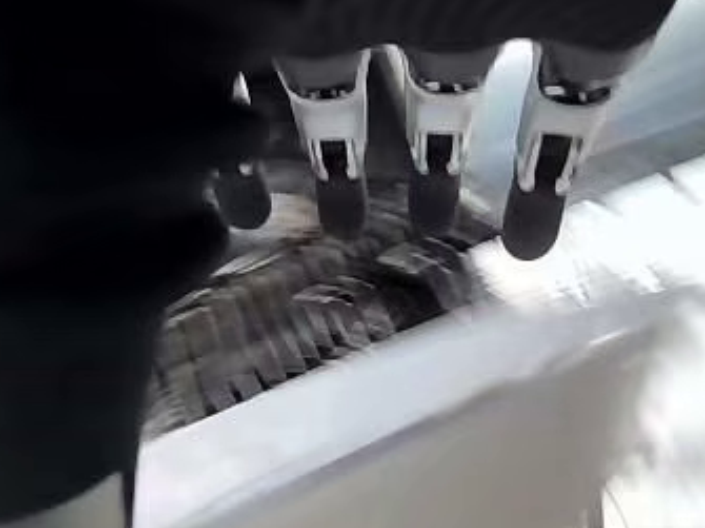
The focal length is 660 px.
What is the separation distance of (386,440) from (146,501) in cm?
4.7

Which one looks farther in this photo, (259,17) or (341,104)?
(341,104)

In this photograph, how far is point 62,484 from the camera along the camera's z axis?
0.06 metres

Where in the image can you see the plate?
(405,486)

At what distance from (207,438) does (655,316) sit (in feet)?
0.35

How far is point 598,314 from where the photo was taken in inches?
6.31

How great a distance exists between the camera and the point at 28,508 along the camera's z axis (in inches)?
2.49

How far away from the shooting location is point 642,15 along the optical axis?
0.09m

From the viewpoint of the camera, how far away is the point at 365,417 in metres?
0.13

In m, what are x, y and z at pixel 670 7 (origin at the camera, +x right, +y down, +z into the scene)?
(0.044, -0.035, 0.093)

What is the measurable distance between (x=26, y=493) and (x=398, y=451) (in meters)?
0.08

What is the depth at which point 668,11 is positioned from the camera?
0.308 feet

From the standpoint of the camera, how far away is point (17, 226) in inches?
2.11

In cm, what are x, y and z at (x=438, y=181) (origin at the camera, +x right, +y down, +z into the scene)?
(2.4, -2.2, 18.1)

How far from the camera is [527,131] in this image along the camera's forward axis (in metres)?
0.15

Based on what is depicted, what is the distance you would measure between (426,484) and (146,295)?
8.5 centimetres
